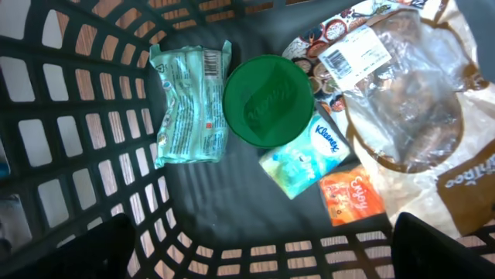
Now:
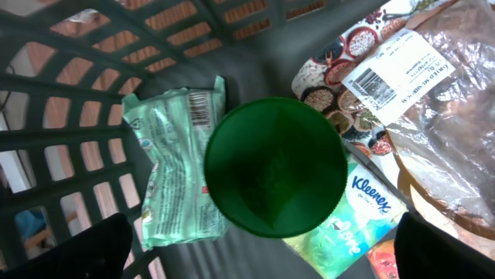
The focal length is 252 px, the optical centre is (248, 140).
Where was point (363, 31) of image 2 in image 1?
[338, 22]
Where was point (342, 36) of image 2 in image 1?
[322, 23]
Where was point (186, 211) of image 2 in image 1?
[193, 139]
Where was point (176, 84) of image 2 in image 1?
[192, 42]
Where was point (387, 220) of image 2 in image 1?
[335, 157]
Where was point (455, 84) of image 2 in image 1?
[390, 68]
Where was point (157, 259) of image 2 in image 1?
[163, 177]
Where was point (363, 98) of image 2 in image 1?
[330, 70]
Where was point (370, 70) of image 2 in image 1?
[337, 51]
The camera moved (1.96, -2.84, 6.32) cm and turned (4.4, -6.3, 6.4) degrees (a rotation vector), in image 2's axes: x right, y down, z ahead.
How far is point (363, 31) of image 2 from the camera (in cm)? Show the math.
In image 1: (338, 22)
Lens distortion: small
Without the rotation = (338, 22) rotated by (-4.4, 6.3, -6.4) degrees = (354, 30)
Disparity in x = 354 - 363 = -9 px, too small to triangulate
Estimated depth ≈ 16.2 cm
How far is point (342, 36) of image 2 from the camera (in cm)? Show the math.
In image 1: (322, 23)
Lens distortion: small
Without the rotation = (322, 23) rotated by (-4.4, 6.3, -6.4) degrees = (337, 33)
Disparity in x = 337 - 342 = -5 px, too small to triangulate
Estimated depth ≈ 16.6 cm
